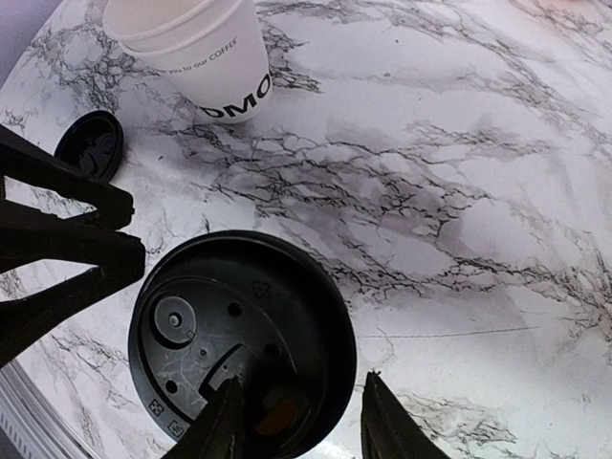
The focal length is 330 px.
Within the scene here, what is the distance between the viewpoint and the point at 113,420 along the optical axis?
223mm

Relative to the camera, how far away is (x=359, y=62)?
0.25 m

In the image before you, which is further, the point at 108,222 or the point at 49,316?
the point at 108,222

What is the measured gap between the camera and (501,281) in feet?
0.64

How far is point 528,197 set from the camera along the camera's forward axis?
0.661ft

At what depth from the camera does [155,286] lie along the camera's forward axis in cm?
10.8

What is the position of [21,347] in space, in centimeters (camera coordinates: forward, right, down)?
(7.6, -9.1, 4.0)

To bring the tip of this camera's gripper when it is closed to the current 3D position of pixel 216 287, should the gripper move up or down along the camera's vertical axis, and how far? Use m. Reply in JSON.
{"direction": "up", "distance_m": 0.033}

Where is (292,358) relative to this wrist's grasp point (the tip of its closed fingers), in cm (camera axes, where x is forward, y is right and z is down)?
(-0.1, -0.3, -1.3)

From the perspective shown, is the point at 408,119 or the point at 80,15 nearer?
the point at 408,119

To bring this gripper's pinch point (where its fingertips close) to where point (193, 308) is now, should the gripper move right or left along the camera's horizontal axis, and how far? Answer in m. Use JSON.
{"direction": "left", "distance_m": 0.035}

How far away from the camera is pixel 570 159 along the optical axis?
0.653 ft

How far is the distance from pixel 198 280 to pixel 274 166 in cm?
15.1

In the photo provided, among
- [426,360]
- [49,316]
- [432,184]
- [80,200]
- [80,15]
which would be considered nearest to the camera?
[49,316]

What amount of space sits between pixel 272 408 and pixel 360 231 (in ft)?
0.49

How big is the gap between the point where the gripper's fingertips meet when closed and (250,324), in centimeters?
2.7

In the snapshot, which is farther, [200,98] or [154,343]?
[200,98]

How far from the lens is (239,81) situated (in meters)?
0.20

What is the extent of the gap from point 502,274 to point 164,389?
0.694 ft

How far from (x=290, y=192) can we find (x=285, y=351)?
154mm

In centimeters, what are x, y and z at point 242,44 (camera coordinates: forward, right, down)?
(17.4, -3.3, -10.8)

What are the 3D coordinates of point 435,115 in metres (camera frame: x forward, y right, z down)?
(0.226, 0.104, -0.085)

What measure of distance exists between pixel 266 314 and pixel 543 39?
34.6 centimetres

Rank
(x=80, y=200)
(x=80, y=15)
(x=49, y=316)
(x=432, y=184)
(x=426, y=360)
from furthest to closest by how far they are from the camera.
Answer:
(x=80, y=15)
(x=432, y=184)
(x=426, y=360)
(x=80, y=200)
(x=49, y=316)

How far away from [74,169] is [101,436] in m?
0.26

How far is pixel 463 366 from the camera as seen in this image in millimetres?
189

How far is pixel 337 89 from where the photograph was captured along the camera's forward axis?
0.24 meters
